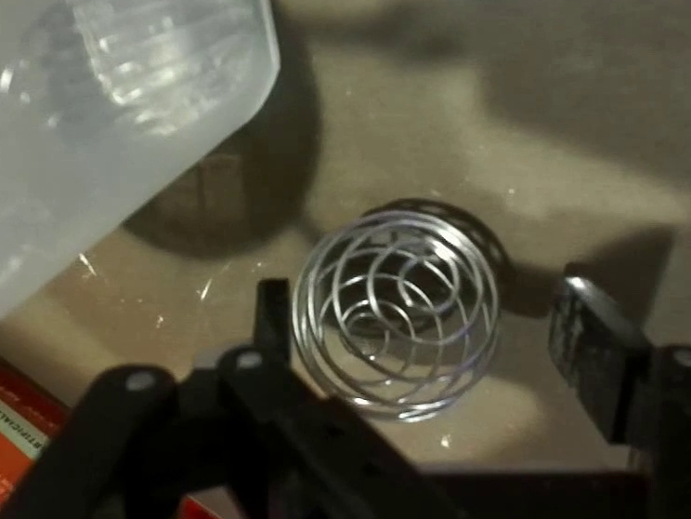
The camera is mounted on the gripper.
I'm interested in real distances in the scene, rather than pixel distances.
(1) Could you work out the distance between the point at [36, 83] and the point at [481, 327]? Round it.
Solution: 0.14 meters
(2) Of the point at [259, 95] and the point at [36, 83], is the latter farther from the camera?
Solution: no
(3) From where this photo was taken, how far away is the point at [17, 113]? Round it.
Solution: 0.10 meters
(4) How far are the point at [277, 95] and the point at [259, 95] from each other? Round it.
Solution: 0.01 meters
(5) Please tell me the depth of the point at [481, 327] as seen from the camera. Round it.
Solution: 0.20 meters
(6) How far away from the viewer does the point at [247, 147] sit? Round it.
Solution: 0.20 meters
